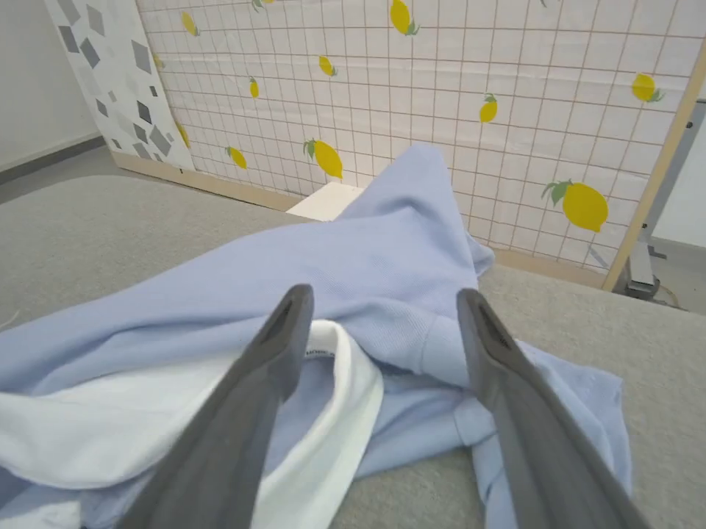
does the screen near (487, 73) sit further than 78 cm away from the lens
no

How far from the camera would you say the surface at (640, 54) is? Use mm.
456 mm

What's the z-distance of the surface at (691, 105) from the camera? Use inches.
17.9 in

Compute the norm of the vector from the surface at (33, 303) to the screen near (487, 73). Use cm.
64.4 cm

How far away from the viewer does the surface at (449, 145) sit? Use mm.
675 mm

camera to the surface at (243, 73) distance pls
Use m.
0.849 m

